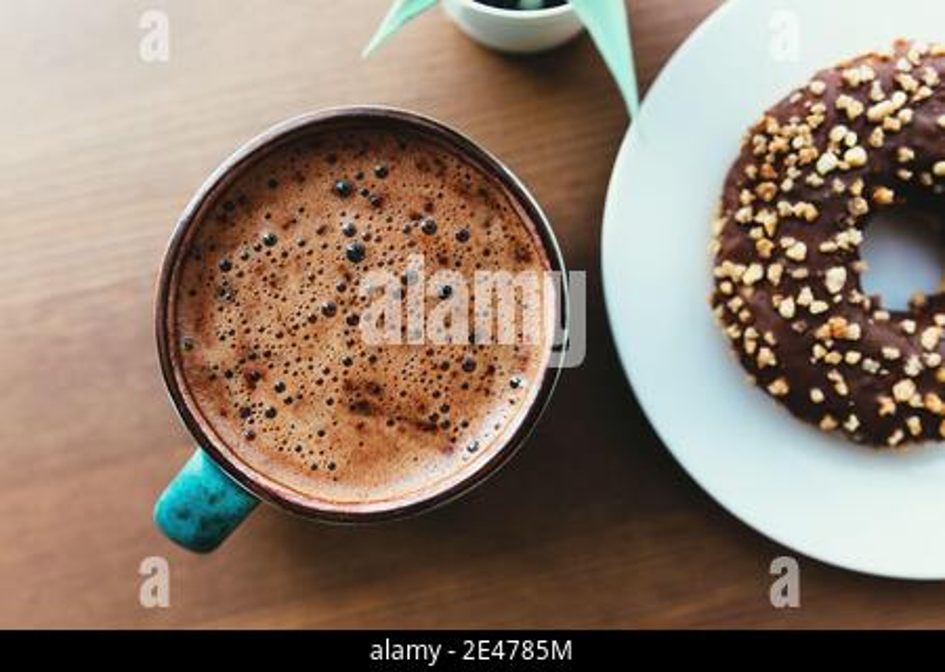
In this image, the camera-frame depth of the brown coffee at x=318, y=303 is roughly 40 centimetres.
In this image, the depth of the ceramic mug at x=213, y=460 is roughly 40 centimetres.
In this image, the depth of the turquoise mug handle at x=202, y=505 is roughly 41 centimetres.
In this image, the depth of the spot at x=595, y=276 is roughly 44 centimetres.
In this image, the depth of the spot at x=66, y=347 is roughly 46 centimetres.
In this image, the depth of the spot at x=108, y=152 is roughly 45 centimetres.
